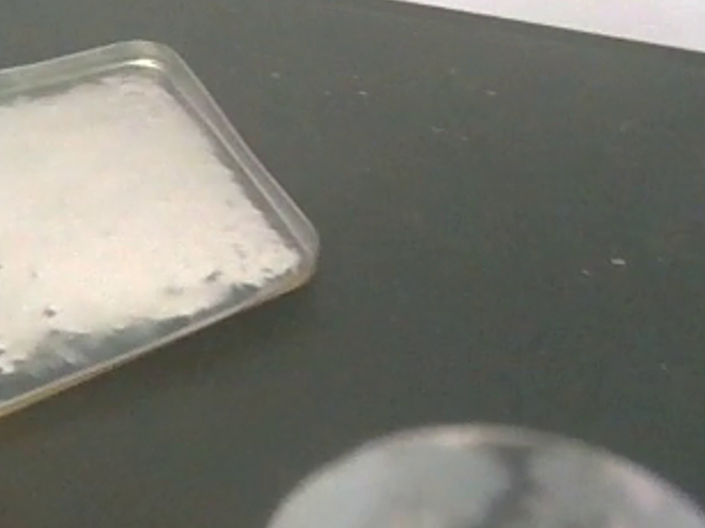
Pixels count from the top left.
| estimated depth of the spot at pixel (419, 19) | 591 millimetres |
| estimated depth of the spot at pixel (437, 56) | 570 millimetres |
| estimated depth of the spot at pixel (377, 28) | 581 millimetres |
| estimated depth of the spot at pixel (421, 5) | 601 millimetres |
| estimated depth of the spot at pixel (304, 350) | 424 millimetres |
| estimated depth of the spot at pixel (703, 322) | 460 millimetres |
